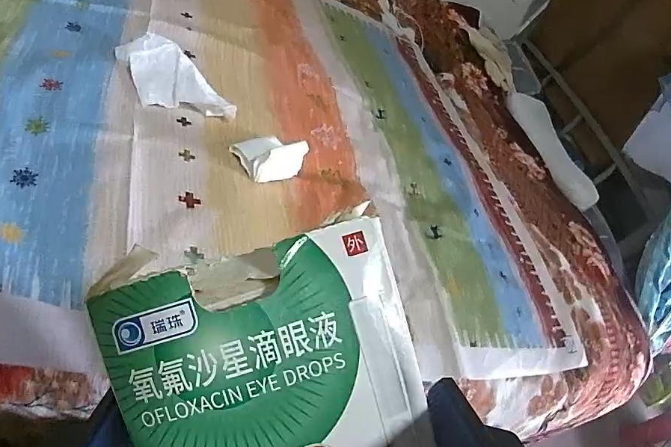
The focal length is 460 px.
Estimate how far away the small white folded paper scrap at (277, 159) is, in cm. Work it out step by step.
Real span ≈ 6.9 cm
Edge pixels: (237, 159), (304, 159)
Span in the image = 304 − 237 = 67 px
Depth = focal length × real span ÷ span in the image = 460 × 6.9 ÷ 67 = 47.4 cm
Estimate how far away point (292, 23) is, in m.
0.730
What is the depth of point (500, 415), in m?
0.520
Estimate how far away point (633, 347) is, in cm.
71.8
